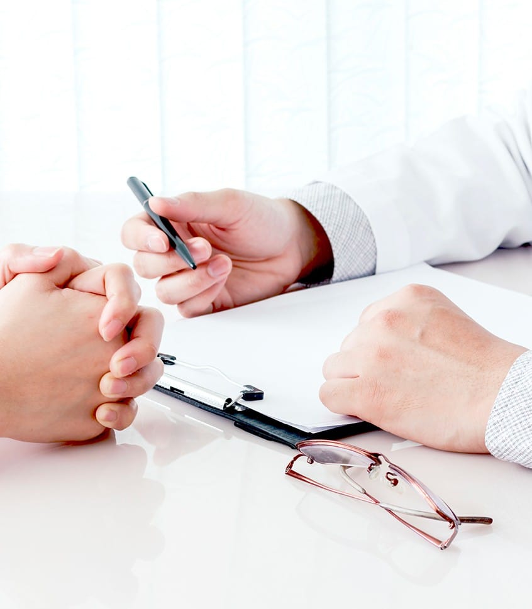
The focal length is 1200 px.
- Depth ordering question: the black clipboard clip in front of the black pen located at (161, 220) relative to the camera? (Y/N)
- Y
- Depth ordering question: the eyeglasses in front of the point at (379, 201) relative to the camera? (Y/N)
- Y
- Depth ordering question: the point at (148, 456) in front of the point at (345, 191) relative to the camera? (Y/N)
- Y
- Estimate depth: the point at (190, 215). In cm, please.
- 111.3 cm
- I want to know how far the eyeglasses located at (385, 481) is from the black clipboard clip located at (205, 391). In cm, please.
- 16.2 cm
